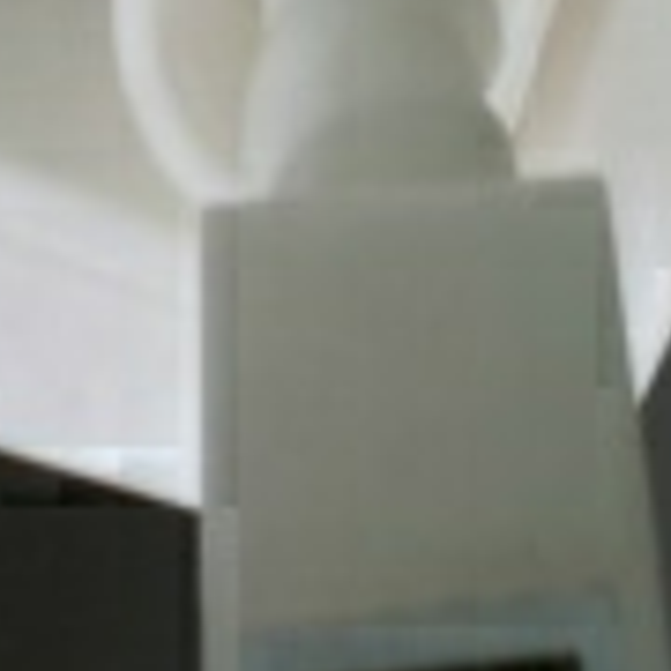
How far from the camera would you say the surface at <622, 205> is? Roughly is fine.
From where the picture was taken, the surface at <622, 205> is about 13 centimetres away.
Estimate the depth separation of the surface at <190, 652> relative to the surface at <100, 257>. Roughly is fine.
The surface at <190, 652> sits deeper in the scene than the surface at <100, 257>, by 8 centimetres.
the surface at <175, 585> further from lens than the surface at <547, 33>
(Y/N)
Y
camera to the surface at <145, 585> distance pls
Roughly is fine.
Relative to the camera, the surface at <145, 585> sits at a depth of 20 centimetres.
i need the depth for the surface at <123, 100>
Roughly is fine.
Seen from the camera, the surface at <123, 100> lies at a depth of 13 centimetres.
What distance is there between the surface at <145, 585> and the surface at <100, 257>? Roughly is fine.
The 3D distance between the surface at <145, 585> and the surface at <100, 257> comes to 8 centimetres.
